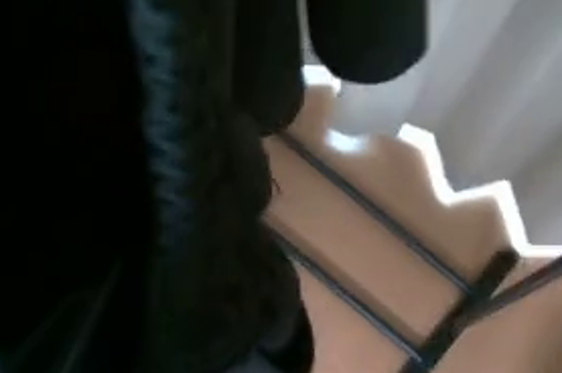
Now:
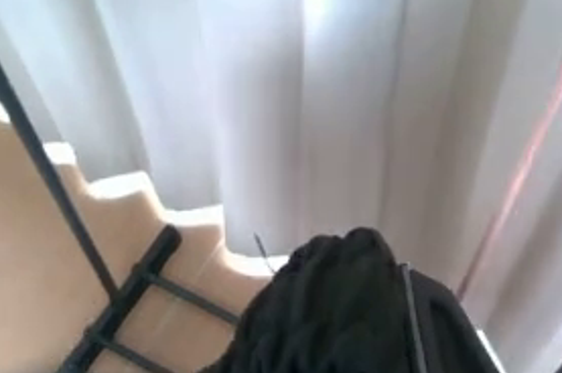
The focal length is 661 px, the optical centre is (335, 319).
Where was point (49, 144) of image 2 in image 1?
out of view
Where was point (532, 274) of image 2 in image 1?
out of view
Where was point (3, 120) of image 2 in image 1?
out of view
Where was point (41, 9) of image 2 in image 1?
out of view
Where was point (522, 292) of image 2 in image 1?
out of view
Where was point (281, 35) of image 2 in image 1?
out of view
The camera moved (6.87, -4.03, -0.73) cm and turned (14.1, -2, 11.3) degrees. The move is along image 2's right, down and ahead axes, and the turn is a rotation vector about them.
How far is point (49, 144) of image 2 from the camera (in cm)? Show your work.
Same point in image 1: out of view, so can't triangulate
Depth by eye ≈ 149.4 cm
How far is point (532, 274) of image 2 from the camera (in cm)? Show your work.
Same point in image 1: out of view, so can't triangulate
Depth by eye ≈ 101.6 cm
